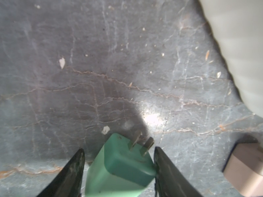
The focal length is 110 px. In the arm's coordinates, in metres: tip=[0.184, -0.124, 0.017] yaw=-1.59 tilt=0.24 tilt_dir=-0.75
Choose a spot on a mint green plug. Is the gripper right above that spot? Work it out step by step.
Mint green plug: at (120, 169)
Where the gripper would land: (116, 158)
Error right in the image ≈ -0.001 m
Error up in the image ≈ 0.011 m, after correcting for the viewing angle (in raw pixels, the point is below the landing spot)
Image right, in the arm's axes = (cos(yaw), sin(yaw)) = (cos(-1.59), sin(-1.59)) = (-0.019, -1.000)
Image up, in the arm's axes = (-sin(yaw), cos(yaw)) = (1.000, -0.019)
Move = error right * image right + error up * image up = -0.001 * (-0.019, -1.000) + 0.011 * (1.000, -0.019) = (0.011, 0.001) m
New position = tip + move = (0.184, -0.124) + (0.011, 0.001) = (0.195, -0.123) m
Distance to move = sqrt(0.011^2 + 0.001^2) = 0.011 m
Lined up (within 0.02 m)? 0.011 < 0.02, so yes
